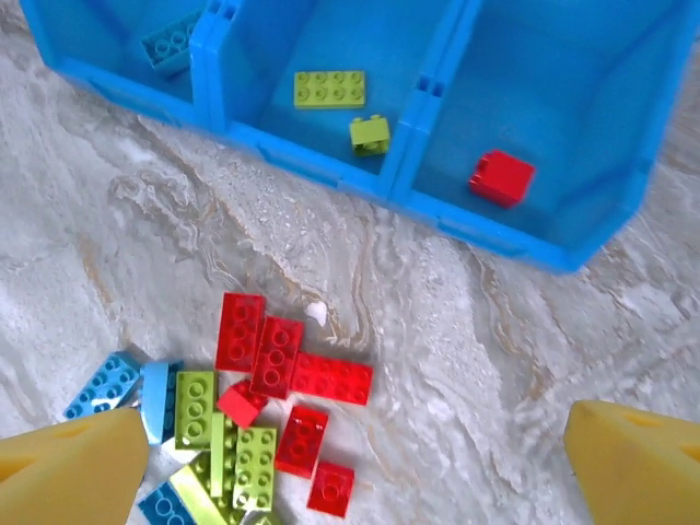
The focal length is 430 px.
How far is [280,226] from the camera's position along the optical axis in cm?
38.5

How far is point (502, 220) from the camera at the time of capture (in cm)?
37.9

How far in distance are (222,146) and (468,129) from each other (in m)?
0.227

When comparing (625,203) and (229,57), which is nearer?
(625,203)

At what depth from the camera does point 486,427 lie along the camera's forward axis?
1.180ft

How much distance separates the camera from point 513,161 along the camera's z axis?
35.3 cm

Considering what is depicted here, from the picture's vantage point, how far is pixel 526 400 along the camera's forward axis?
0.362 meters

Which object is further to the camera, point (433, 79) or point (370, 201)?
point (370, 201)

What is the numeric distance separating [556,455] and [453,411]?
9.3cm

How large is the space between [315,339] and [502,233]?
0.177m

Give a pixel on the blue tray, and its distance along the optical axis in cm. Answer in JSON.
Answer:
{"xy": [295, 155], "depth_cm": 33.5}

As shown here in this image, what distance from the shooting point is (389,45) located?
40.2 centimetres

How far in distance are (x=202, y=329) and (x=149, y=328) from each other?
48 millimetres

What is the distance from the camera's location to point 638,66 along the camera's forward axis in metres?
0.327

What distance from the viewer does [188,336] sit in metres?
0.373

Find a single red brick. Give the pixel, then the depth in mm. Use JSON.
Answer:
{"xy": [502, 177], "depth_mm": 352}

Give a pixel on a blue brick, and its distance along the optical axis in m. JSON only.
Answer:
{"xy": [170, 44], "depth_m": 0.389}

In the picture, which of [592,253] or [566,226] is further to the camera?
[566,226]

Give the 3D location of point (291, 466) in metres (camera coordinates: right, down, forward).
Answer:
(-0.046, 0.157, 0.327)

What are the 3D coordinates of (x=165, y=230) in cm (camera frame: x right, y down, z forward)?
(-16.8, -3.0, 38.6)
